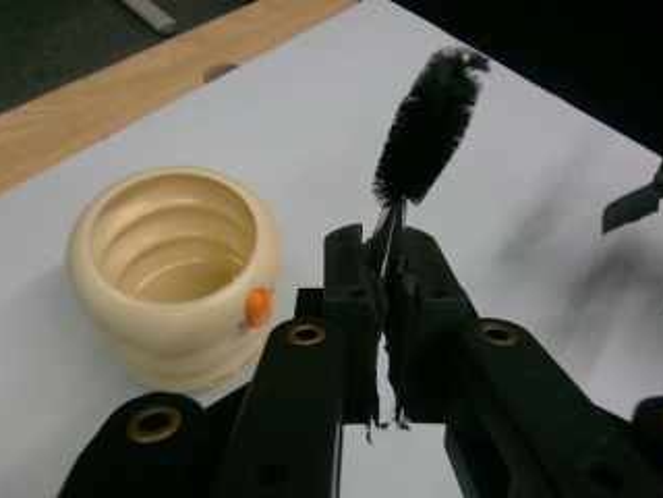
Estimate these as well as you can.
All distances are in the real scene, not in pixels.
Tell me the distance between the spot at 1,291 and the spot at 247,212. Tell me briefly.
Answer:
Straight line: 7.0 inches.
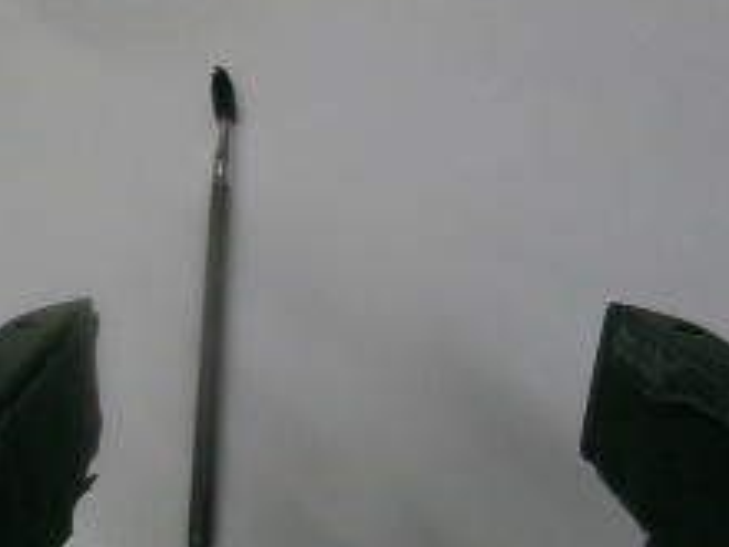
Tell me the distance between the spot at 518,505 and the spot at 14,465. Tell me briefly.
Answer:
Straight line: 5.2 inches.
